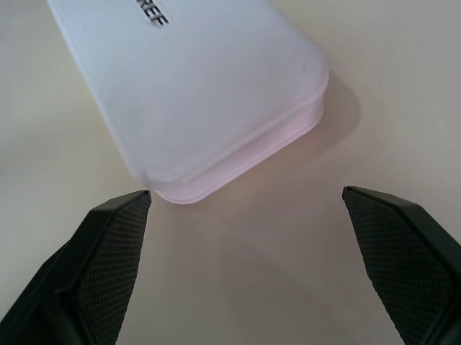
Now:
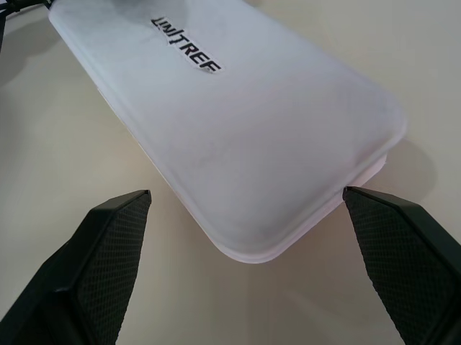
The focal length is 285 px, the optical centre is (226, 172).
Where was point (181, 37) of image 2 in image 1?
out of view
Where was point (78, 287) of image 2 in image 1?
on the gripper
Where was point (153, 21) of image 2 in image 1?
out of view
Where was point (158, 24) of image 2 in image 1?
out of view
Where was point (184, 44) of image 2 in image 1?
out of view
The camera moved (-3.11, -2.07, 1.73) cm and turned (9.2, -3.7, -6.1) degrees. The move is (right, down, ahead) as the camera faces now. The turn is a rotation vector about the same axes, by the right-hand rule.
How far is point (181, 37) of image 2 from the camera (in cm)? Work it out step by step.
Same point in image 1: out of view, so can't triangulate
Depth by eye ≈ 14.6 cm
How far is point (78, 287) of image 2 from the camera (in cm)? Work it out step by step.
Same point in image 1: it moves with the camera, so can't triangulate
Depth by eye ≈ 5.5 cm
